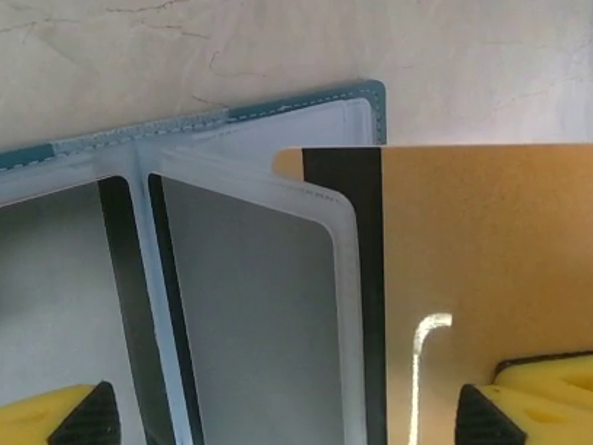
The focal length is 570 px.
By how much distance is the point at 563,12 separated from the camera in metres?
0.244

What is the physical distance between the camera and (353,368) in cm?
9.5

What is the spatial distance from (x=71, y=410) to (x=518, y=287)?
69 millimetres

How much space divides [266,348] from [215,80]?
0.222ft

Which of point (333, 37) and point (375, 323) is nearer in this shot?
point (375, 323)

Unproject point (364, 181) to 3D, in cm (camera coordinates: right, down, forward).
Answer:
(1.0, -0.6, 8.8)

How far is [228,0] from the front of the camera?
0.136 m

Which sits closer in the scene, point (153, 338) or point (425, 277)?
point (425, 277)

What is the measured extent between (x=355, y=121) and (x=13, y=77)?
0.322 feet

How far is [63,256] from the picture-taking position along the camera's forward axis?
0.374ft

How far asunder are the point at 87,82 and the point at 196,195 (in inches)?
1.43

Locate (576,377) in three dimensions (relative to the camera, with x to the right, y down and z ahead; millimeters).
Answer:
(44, 25, 92)

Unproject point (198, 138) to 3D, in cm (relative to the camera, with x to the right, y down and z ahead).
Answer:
(-2.4, -2.0, 13.7)

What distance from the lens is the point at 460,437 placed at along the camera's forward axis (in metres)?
0.094

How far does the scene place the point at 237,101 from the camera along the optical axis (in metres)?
0.145

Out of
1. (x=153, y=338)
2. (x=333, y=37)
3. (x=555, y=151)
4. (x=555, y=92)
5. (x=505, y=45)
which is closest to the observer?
(x=555, y=151)

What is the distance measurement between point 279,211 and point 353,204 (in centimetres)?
1.2

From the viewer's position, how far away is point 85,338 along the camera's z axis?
121 mm

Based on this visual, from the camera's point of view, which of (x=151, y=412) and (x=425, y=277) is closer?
(x=425, y=277)

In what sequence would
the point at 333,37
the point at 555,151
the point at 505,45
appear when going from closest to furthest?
the point at 555,151
the point at 333,37
the point at 505,45

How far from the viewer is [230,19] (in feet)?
0.451

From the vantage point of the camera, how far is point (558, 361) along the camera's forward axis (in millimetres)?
96

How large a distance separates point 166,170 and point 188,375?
0.052 metres
